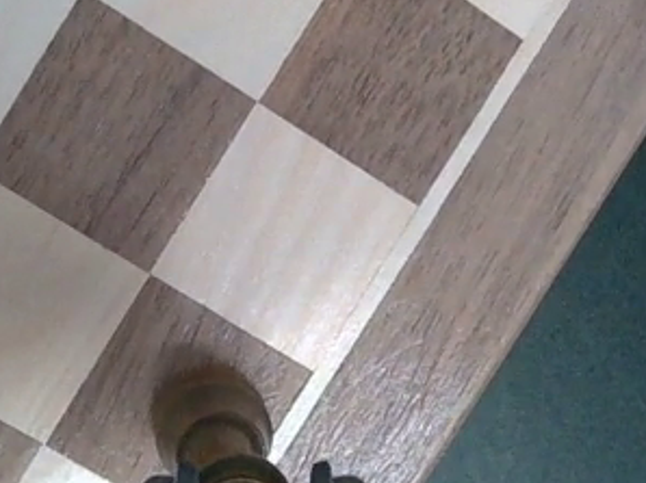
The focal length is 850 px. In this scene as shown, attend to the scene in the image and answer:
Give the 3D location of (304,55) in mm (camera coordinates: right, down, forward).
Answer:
(-3, -28, 128)

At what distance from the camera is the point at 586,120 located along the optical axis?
0.453 ft

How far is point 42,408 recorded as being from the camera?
0.411 feet

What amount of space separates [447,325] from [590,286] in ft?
0.144

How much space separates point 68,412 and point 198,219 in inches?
1.38

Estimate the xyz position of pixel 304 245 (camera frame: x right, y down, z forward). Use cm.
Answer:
(-0.3, 0.1, 13.1)

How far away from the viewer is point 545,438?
0.553 ft

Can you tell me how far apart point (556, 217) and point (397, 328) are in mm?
31

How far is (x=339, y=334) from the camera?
133mm

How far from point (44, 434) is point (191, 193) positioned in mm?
43

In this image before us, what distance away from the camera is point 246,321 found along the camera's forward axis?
130 mm

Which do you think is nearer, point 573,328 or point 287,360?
point 287,360

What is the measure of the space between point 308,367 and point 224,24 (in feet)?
0.176

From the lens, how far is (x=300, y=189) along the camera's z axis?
0.130m

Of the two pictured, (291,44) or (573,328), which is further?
(573,328)

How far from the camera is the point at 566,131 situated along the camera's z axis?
5.41 inches

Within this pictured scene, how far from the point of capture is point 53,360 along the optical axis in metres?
0.125

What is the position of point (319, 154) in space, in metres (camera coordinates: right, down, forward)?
(-0.001, -0.013, 0.130)

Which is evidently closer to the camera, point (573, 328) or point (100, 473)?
point (100, 473)

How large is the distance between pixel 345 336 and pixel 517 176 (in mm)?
37

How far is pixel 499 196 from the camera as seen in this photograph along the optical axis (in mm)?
136
